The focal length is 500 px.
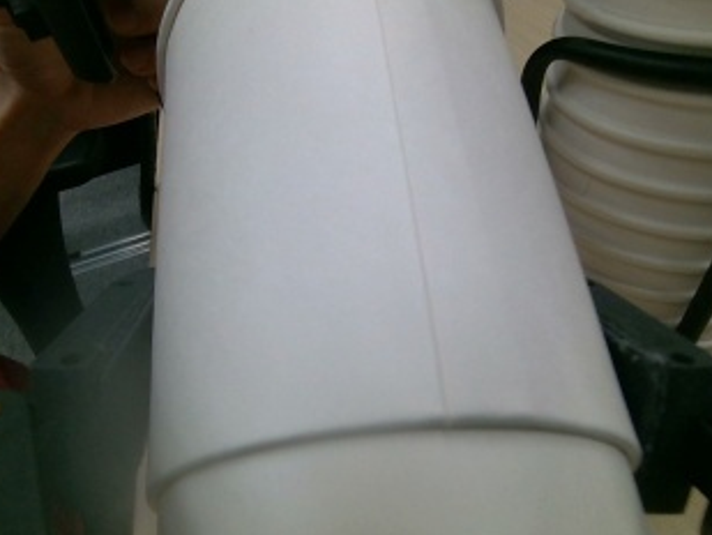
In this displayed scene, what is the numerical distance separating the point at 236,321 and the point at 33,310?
44.1 centimetres

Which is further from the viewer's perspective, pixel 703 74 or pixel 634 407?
pixel 703 74

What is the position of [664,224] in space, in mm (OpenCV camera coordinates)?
(89, -12, 153)

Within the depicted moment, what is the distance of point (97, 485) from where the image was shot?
0.194 feet

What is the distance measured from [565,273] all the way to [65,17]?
11.8 cm

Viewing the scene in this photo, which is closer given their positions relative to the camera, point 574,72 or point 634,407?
point 634,407

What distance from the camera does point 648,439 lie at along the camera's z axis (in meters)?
0.069

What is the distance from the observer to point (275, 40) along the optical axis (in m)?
0.069

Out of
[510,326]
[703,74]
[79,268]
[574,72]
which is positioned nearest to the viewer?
[510,326]

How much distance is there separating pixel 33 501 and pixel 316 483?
2.7 cm

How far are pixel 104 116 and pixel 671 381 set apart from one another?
0.767ft

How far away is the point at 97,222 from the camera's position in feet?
4.666

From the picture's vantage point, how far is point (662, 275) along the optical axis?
0.166 meters

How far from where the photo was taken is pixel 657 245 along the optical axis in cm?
15.9

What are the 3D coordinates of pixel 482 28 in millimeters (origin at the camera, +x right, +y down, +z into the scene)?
(20, -37, 80)

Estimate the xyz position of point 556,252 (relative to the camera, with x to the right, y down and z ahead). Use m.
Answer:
(0.025, -0.002, 0.066)

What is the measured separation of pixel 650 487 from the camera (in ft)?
0.233

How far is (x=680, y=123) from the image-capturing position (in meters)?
0.134

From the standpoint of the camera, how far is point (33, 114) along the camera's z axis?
0.702ft

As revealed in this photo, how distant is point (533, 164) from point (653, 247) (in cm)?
11.1

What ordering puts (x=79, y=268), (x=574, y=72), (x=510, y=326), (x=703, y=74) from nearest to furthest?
1. (x=510, y=326)
2. (x=703, y=74)
3. (x=574, y=72)
4. (x=79, y=268)

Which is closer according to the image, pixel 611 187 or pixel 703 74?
pixel 703 74
